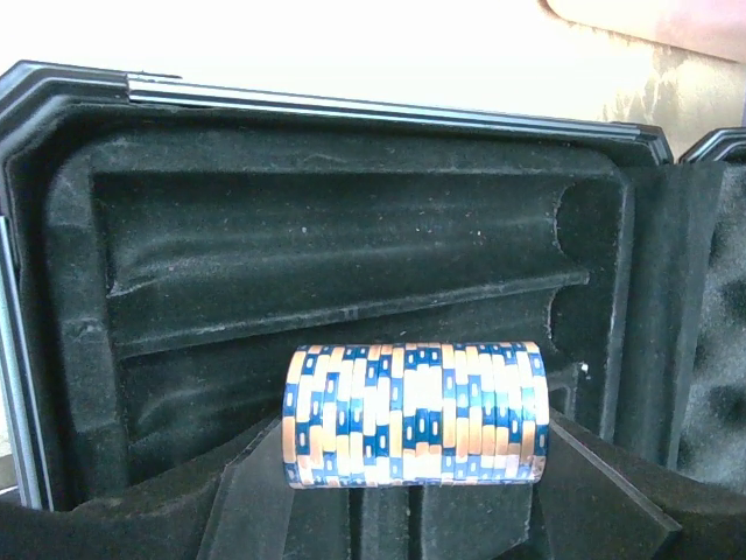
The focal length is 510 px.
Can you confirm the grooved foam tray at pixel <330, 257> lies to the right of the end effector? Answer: No.
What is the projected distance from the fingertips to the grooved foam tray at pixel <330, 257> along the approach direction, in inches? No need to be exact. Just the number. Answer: 2
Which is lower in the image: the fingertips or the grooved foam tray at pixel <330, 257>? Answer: The fingertips.
